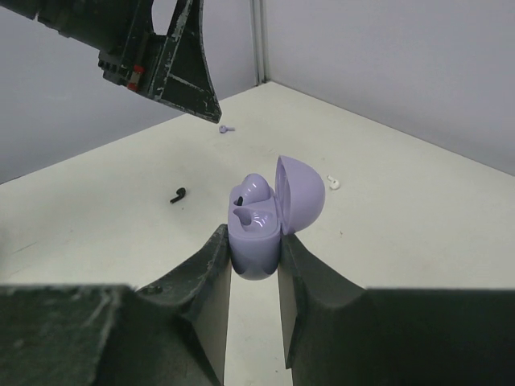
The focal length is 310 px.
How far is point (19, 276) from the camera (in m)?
0.401
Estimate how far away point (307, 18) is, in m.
0.694
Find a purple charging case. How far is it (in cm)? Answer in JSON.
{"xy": [265, 213], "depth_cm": 12.6}
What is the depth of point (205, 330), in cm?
6.9
